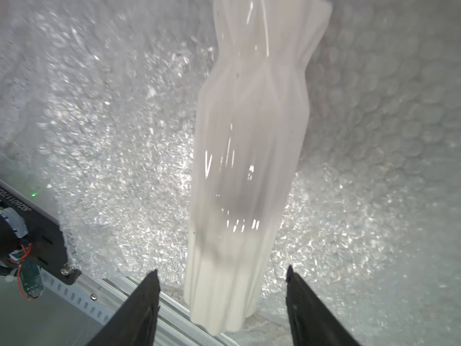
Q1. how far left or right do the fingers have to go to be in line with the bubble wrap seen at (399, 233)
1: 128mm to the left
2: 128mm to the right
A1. 2

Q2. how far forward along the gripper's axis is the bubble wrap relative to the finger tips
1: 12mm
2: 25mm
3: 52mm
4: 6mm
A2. 3

